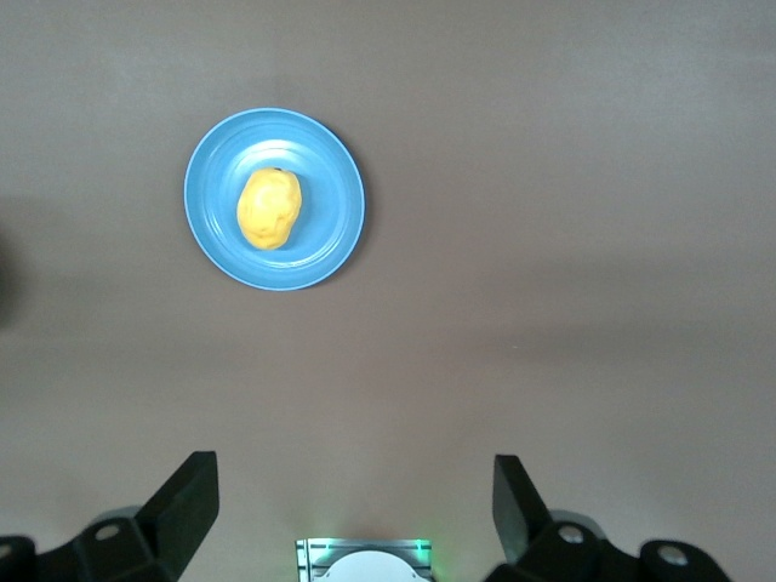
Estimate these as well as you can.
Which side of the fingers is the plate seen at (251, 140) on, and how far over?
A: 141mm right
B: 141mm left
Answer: B: 141mm left
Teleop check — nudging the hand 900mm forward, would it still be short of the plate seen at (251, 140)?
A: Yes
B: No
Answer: B: No
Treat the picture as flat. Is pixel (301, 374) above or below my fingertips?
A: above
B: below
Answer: A: above
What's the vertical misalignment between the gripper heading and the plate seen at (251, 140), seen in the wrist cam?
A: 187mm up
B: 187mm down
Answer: A: 187mm up
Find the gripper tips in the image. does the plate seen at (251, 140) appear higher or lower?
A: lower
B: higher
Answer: B: higher
